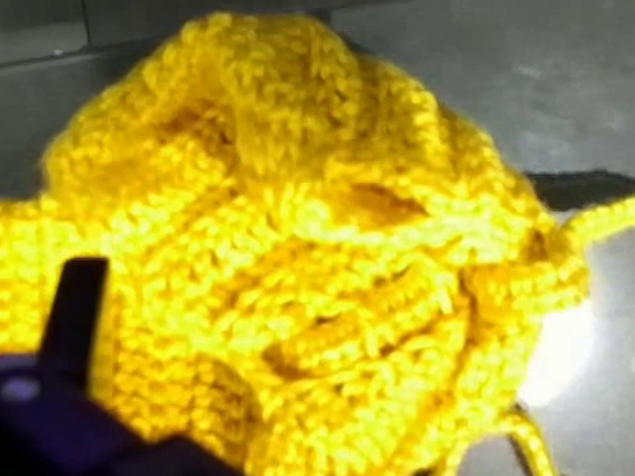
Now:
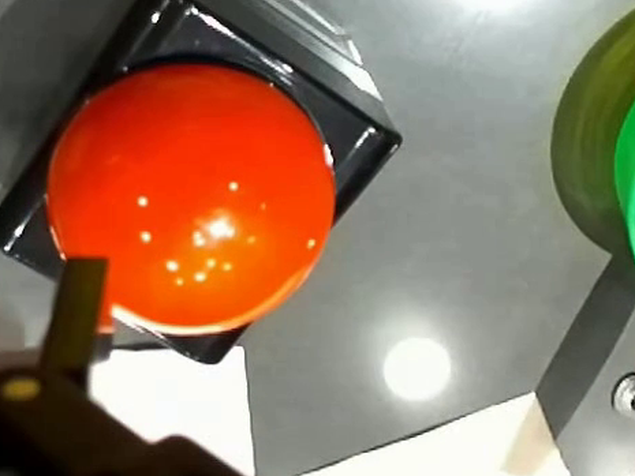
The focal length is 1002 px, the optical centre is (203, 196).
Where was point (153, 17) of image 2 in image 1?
out of view
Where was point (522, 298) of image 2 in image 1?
out of view
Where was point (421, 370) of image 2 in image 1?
out of view
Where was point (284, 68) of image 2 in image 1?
out of view
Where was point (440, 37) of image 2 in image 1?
out of view
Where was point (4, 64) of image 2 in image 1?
out of view
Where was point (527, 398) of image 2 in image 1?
out of view
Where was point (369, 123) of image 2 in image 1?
out of view
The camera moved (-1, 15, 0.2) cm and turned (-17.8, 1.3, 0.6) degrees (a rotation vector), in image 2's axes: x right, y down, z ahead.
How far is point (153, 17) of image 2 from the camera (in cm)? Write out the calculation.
In image 1: out of view, so can't triangulate
Estimated depth: about 30.5 cm
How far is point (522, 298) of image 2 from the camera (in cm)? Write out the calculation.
In image 1: out of view, so can't triangulate
Estimated depth: about 43.2 cm
